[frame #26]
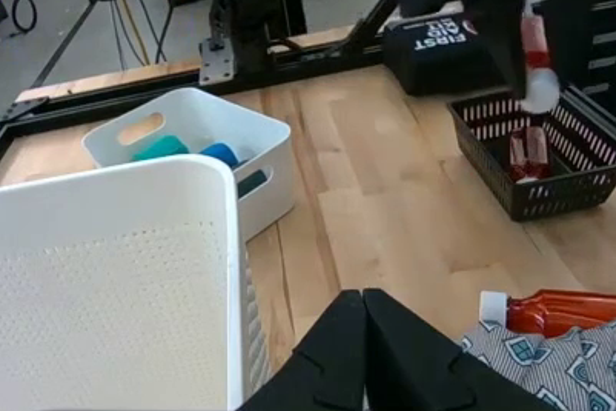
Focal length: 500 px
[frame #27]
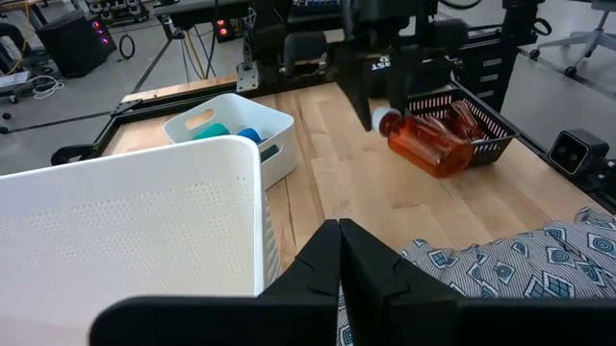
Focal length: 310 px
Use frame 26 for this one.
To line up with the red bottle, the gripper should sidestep right.
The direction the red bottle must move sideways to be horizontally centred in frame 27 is left.
